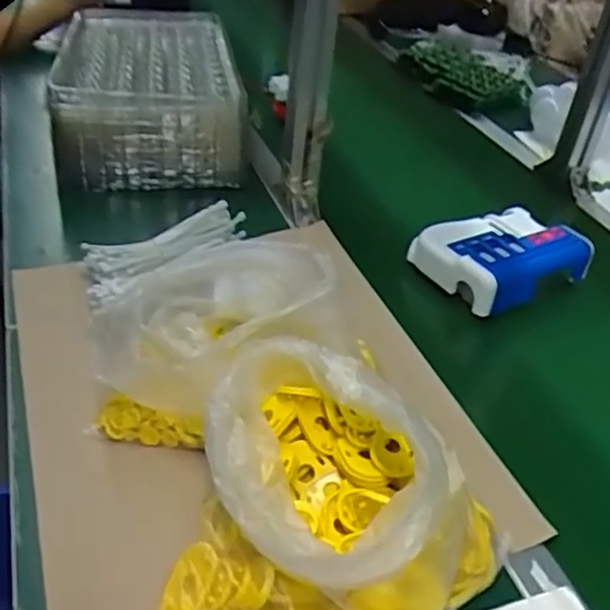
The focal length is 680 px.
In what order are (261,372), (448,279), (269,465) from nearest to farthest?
(269,465)
(261,372)
(448,279)

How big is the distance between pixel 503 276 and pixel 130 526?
18.20 inches

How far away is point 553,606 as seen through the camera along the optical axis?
49.2 centimetres

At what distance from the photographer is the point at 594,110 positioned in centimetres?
100.4

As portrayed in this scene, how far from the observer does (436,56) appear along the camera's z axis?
1.492 meters

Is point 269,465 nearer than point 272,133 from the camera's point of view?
Yes

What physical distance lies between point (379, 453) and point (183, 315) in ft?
0.709

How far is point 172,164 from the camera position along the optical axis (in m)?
0.862

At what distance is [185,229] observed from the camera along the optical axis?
76.5cm

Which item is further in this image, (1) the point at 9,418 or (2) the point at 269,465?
(1) the point at 9,418

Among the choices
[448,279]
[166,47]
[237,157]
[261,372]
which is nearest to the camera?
[261,372]

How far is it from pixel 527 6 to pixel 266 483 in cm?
169.1

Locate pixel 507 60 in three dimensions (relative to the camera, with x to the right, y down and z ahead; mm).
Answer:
(475, -572, 1600)

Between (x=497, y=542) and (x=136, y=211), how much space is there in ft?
1.994

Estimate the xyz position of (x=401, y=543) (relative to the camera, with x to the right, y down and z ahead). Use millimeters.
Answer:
(53, 131, 375)

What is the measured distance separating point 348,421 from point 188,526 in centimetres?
16.2

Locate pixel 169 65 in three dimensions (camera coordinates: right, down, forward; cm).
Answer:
(-19.9, -35.0, 99.7)

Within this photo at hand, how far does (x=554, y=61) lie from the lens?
1.671 m

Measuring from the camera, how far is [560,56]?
1694 millimetres

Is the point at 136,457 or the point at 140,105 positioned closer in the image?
the point at 136,457

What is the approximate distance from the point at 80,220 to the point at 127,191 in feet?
0.280

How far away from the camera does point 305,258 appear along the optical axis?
23.59 inches

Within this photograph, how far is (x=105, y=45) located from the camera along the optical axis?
39.11 inches
